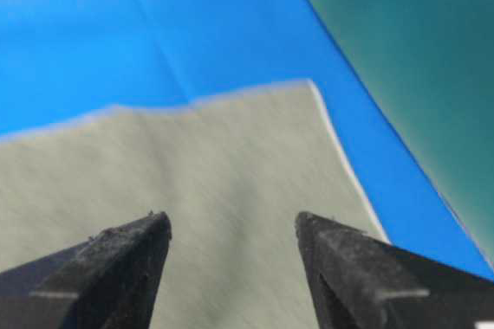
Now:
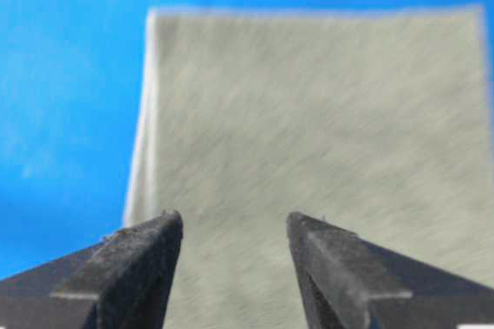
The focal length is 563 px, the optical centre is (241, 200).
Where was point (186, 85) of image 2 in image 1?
out of view
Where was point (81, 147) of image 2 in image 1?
out of view
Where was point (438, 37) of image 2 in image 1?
[48, 136]
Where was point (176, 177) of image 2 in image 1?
out of view
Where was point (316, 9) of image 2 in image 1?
out of view
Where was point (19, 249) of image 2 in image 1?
out of view
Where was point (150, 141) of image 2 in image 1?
out of view
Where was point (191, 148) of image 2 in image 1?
out of view
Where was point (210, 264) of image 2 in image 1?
out of view
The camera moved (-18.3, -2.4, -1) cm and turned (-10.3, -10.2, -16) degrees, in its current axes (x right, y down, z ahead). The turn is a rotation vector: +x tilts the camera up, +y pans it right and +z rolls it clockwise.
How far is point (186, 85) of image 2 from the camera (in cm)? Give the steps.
In image 1: out of view, so can't triangulate
Depth: about 39.5 cm
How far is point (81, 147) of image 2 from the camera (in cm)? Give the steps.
In image 1: out of view, so can't triangulate
Depth: about 38.4 cm
